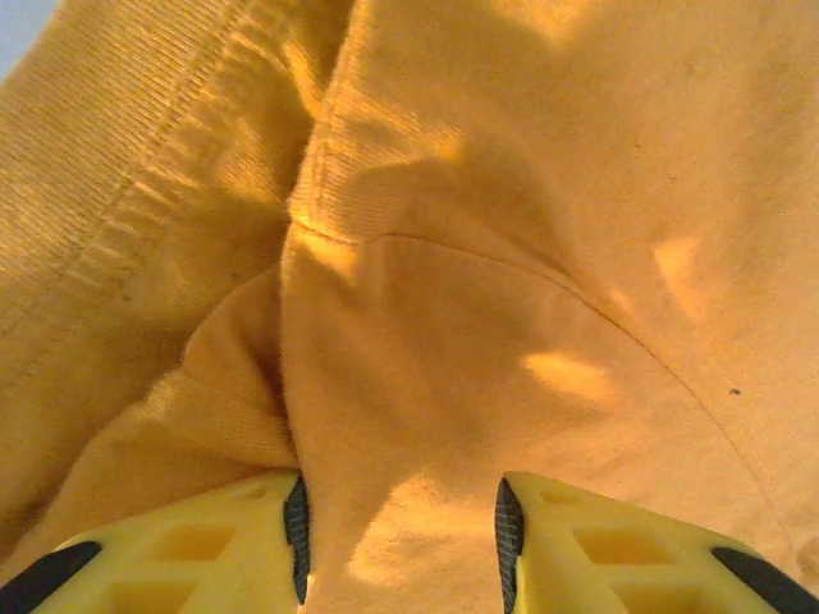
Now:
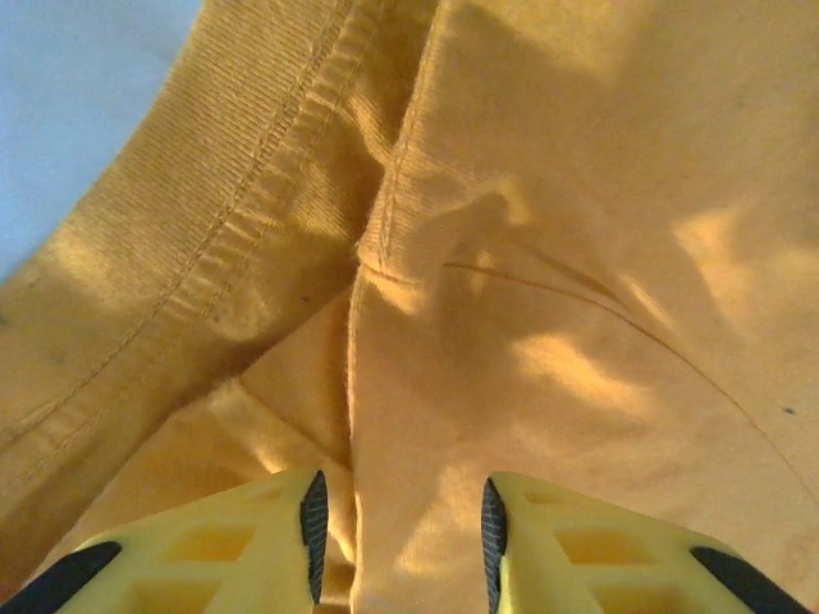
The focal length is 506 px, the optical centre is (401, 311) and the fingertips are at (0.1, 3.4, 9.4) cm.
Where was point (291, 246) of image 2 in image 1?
[216, 213]
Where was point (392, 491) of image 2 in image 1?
[339, 495]
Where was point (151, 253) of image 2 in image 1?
[41, 218]
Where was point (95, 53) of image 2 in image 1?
out of view
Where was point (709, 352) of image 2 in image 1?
[661, 333]
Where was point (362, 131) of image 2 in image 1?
[297, 83]
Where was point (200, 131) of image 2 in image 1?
[101, 71]
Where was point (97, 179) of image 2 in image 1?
out of view
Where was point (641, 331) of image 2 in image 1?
[596, 311]
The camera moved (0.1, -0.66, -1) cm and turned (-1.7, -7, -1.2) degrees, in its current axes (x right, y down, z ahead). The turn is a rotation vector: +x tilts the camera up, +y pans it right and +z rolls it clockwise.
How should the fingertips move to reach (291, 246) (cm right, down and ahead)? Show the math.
Match in image 1: (216, 213)
Lens distortion: small
Without the rotation = (216, 213) rotated by (1.7, 7, 1.2) degrees = (285, 198)
Disparity in y = 198 − 246 = -48 px
Pixels from centre = 198 − 311 = -113 px
Depth = (focal length × move down − pixels from centre × move ahead) / disparity = (506 × (-0.66) − (-113) × (-1)) / (-48) = (-333.96 − 113) / (-48) = -446.96 / (-48) = 9.3 cm
Right of the camera = (x − centre x) × depth / focal length = (291 − 401) × 9.3 / 506 = -2.0 cm
Down from the camera = (y − centre y) × depth / focal length = (246 − 311) × 9.3 / 506 = -1.2 cm
Offset = (right, down, depth) − fingertips = (-2.0, -1.2, 9.3) − (0.1, 3.4, 9.4) = (-2.1, -4.6, -0.1) cm
If I closed now, would that point be between the fingertips? no
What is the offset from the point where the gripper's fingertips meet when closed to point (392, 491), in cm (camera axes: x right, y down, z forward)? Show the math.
Match in image 1: (339, 495)
Lens distortion: small
Without the rotation = (339, 495) rotated by (1.7, 7, 1.2) degrees = (398, 476)
Disparity in y = 476 − 491 = -15 px
Pixels from centre = 476 − 311 = 165 px
Depth = (focal length × move down − pixels from centre × move ahead) / disparity = (506 × (-0.66) − 165 × (-1)) / (-15) = (-333.96 − (-165)) / (-15) = -168.96 / (-15) = 11.3 cm
Right of the camera = (x − centre x) × depth / focal length = (392 − 401) × 11.3 / 506 = -0.2 cm
Down from the camera = (y − centre y) × depth / focal length = (491 − 311) × 11.3 / 506 = 4.0 cm
Offset = (right, down, depth) − fingertips = (-0.2, 4.0, 11.3) − (0.1, 3.4, 9.4) = (-0.3, 0.6, 1.9) cm
If I closed now, would that point be between the fingertips? maybe
